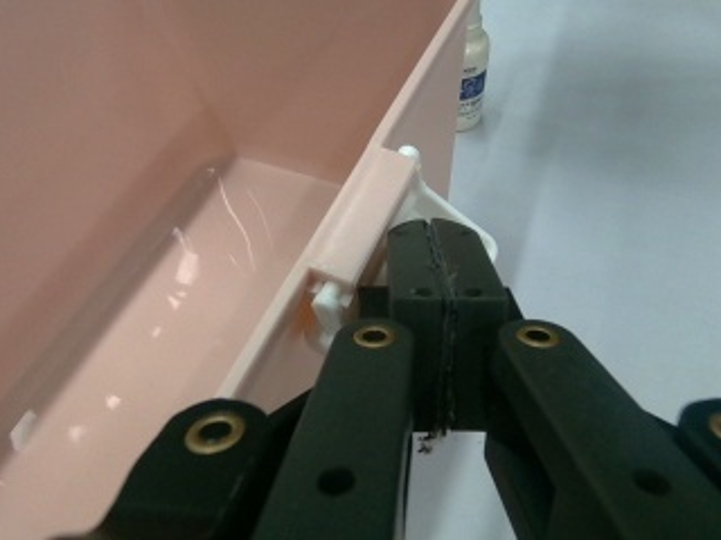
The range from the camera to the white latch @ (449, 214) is 10.6 cm.
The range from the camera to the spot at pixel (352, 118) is 22.5 cm.
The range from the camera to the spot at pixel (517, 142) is 27.4 cm.
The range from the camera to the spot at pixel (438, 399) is 8.3 cm.
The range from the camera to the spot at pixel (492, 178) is 26.1 cm.
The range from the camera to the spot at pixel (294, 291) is 7.6 cm.
